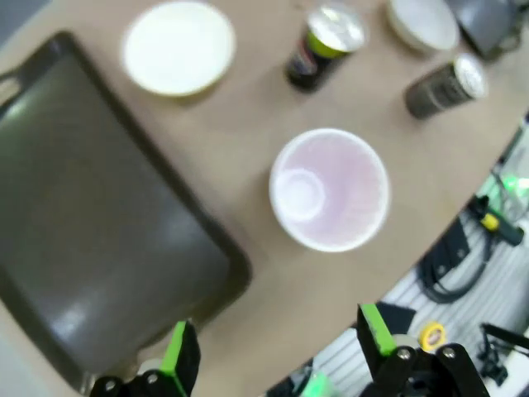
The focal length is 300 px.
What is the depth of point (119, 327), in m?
0.298
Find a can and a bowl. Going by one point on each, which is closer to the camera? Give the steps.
Can: pixel (458, 83), depth ≈ 24.9 cm
Bowl: pixel (329, 182), depth ≈ 30.6 cm
Depths: 24.9 < 30.6
Closer: can
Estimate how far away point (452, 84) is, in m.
0.257
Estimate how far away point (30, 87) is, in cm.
28.2
